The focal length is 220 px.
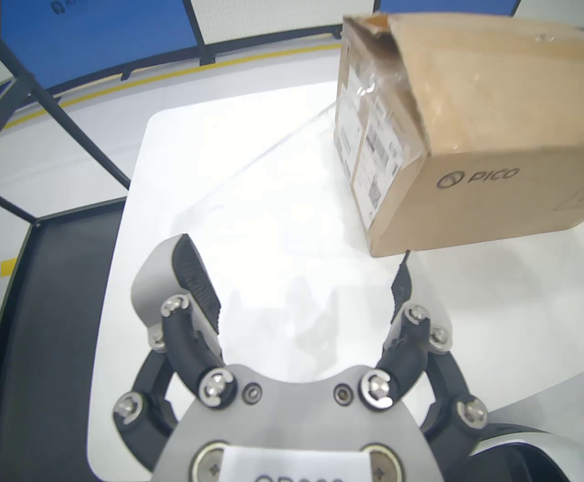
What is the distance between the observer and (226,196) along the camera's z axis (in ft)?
1.119

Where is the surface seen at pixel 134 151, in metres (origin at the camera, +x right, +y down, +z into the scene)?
(-0.997, -0.542, 1.276)

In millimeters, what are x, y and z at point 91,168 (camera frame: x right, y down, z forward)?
(-1187, -415, 1185)

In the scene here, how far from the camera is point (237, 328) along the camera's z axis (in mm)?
251

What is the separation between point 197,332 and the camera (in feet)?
0.257

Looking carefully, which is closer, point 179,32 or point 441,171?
point 441,171

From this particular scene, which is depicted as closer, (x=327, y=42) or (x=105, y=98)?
(x=105, y=98)

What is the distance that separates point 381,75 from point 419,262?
16.8 centimetres

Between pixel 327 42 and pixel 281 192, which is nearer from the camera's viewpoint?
pixel 281 192

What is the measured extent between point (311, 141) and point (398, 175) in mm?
250

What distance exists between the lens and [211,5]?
149.7 cm

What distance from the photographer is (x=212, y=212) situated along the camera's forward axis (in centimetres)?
32.9

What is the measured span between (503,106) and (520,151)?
4.1 centimetres

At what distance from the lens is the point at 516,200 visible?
0.650 ft

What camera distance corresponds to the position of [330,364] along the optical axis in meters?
0.227

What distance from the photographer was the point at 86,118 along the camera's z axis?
4.901 ft

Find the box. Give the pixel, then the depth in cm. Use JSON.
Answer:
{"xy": [460, 124], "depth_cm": 14.4}

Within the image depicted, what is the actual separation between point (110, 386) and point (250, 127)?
0.442 meters
